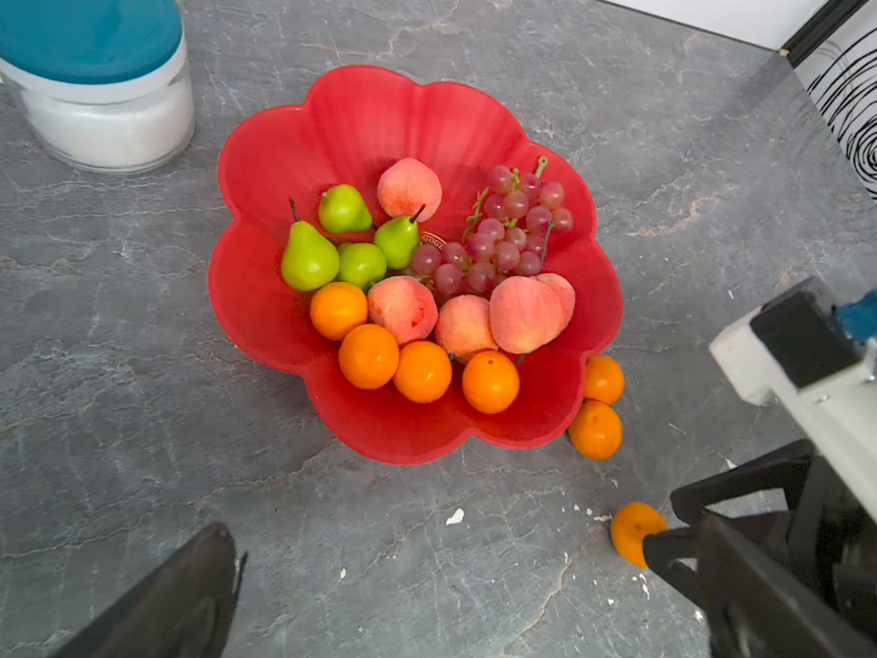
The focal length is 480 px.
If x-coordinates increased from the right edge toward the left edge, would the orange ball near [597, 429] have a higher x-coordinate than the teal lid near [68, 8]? No.
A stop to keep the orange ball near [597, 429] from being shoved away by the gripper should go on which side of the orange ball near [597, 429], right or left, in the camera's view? Right.
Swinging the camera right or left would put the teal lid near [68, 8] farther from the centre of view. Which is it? Right.
